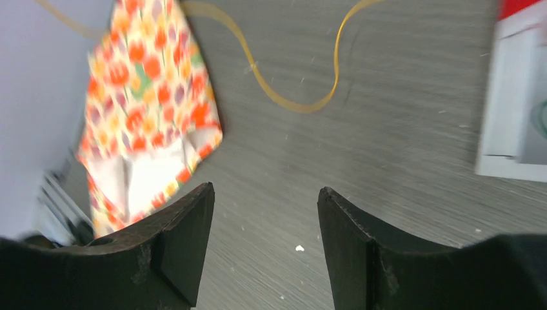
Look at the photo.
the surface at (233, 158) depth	38.2 centimetres.
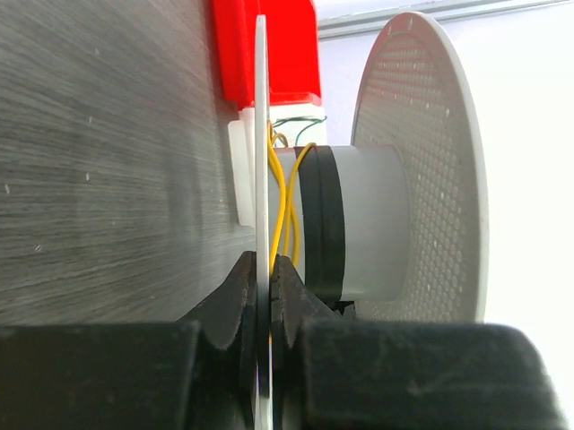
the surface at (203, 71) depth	32.1 centimetres.
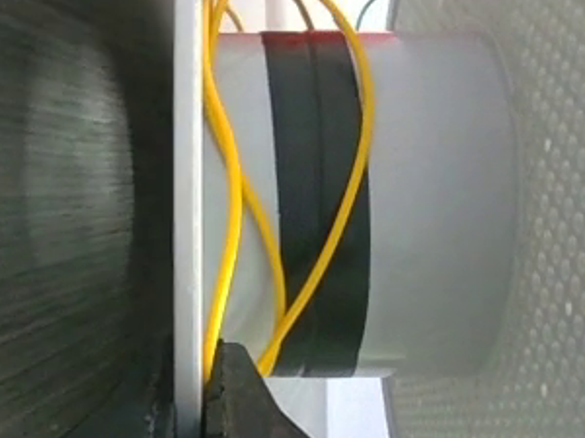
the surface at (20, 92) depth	16.8 centimetres.
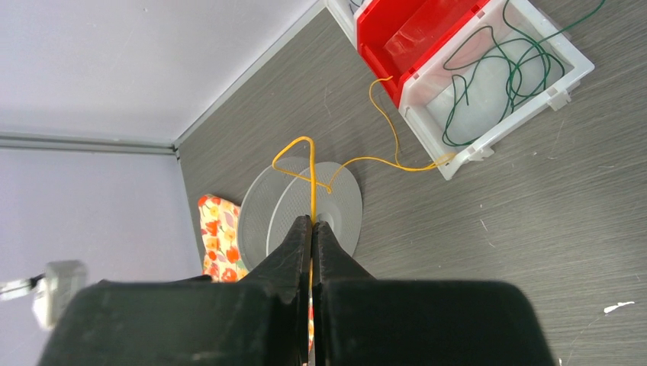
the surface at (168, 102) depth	79.6 centimetres.
